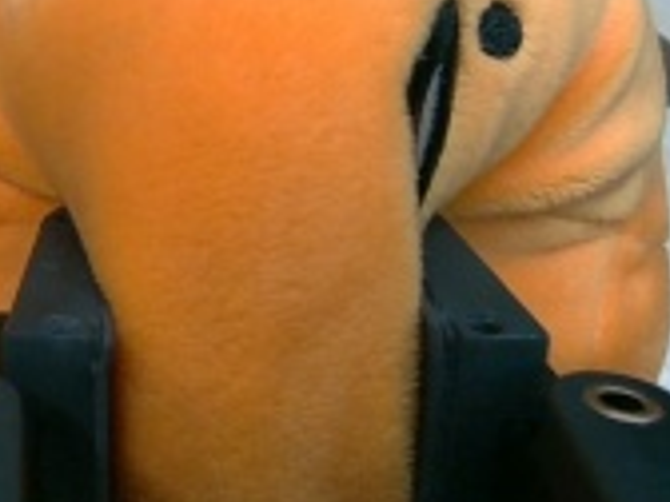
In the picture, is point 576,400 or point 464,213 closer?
point 576,400

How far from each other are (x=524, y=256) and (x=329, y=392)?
3.6 centimetres

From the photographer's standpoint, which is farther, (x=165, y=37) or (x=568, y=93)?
(x=568, y=93)

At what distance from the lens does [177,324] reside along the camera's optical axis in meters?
0.08

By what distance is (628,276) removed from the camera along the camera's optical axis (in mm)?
112

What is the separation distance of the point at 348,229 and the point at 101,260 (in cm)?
2.3

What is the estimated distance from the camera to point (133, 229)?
0.07 m

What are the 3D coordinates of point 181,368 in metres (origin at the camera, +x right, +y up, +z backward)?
(-0.014, -0.010, -0.076)

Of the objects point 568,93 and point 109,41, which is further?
point 568,93

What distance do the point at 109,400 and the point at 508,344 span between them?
34mm

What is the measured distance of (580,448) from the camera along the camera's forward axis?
70 millimetres

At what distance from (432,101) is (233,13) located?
20mm

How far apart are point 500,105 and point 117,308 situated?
0.04 m

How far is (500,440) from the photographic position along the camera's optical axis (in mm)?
80

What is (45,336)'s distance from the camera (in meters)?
0.07

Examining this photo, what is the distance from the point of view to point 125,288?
0.250 feet

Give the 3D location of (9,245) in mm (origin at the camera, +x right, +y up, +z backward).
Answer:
(-41, 1, -104)

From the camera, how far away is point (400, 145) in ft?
0.25

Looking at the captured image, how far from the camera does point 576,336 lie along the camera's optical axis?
0.356 ft

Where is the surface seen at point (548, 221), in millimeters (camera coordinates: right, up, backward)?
(23, 3, -103)
